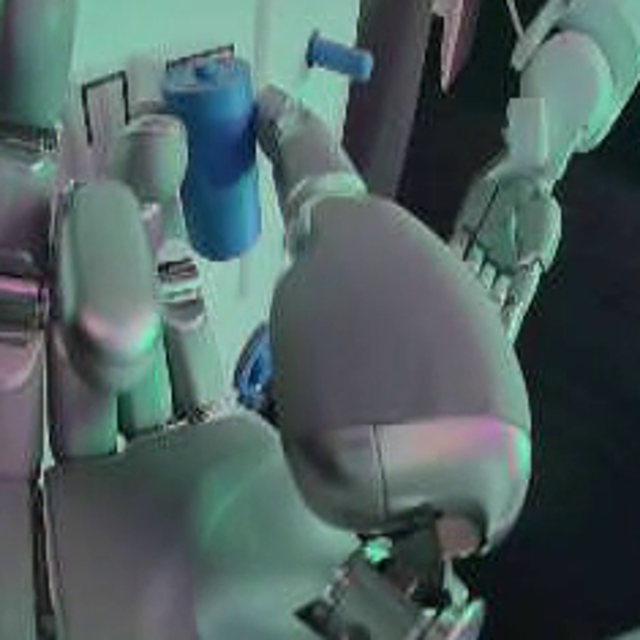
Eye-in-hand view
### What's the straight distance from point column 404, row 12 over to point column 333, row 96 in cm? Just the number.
22.0

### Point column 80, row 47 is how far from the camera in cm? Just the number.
9.0

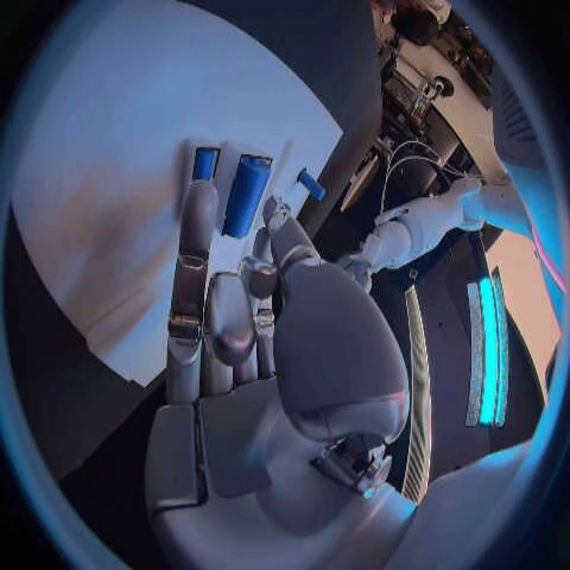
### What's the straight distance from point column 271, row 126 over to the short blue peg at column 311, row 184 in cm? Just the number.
9.9

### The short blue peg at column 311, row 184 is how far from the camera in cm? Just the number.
20.5

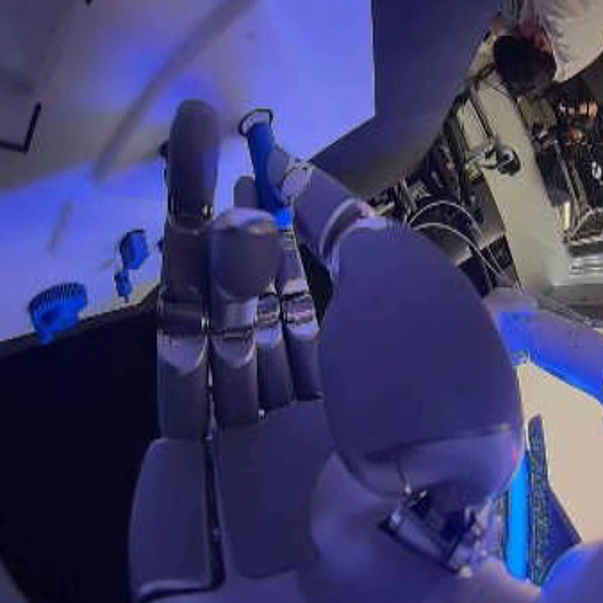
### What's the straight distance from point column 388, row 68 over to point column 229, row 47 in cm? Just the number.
12.4

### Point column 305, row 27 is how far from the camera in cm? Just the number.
8.2

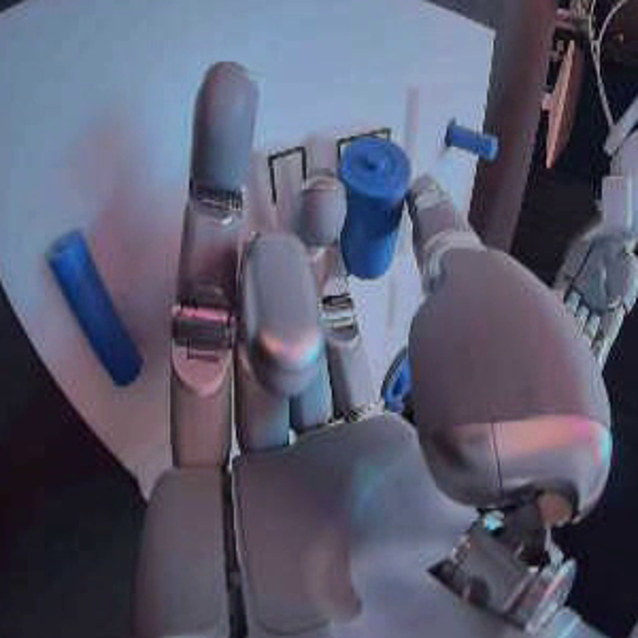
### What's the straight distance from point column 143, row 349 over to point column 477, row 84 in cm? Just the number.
31.8

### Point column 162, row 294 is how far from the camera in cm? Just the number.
12.1

